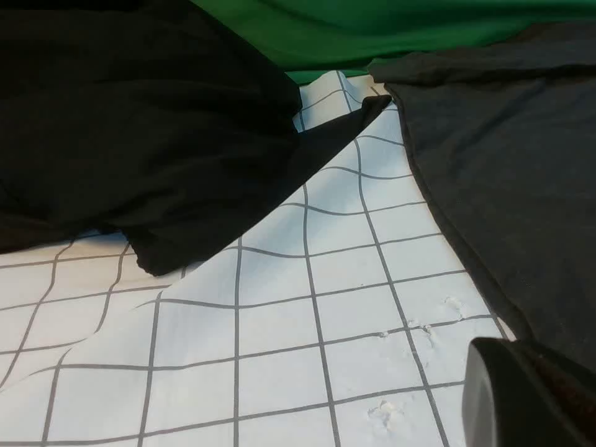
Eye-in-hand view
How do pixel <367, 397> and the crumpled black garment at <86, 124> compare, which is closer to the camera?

Pixel <367, 397>

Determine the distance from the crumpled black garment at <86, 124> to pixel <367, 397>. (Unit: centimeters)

26.1 cm

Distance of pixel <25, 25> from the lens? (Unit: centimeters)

42.9 cm

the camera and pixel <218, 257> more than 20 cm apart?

Yes

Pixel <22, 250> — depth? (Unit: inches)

16.4 in

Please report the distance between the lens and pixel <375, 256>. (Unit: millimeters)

358 mm

